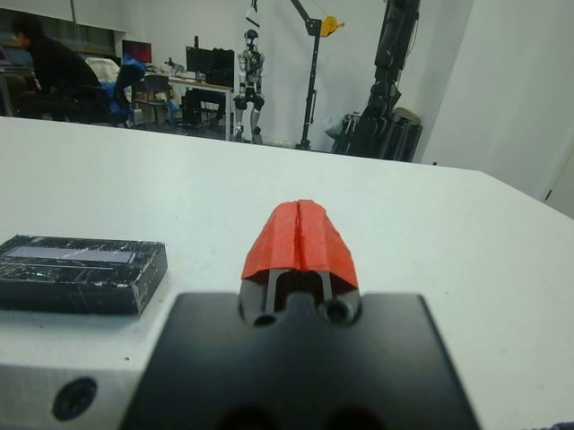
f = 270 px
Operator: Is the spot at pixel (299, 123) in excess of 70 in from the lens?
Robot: Yes.
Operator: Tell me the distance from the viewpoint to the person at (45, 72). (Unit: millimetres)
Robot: It's about 1877 mm away.
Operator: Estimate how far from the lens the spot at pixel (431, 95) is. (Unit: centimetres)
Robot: The depth is 263.3 cm.
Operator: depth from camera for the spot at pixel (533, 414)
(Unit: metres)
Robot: It's roughly 0.157 m from the lens.
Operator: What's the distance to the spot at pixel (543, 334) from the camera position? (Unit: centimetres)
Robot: Looks like 21.8 cm.
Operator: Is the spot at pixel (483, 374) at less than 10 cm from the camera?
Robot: No.
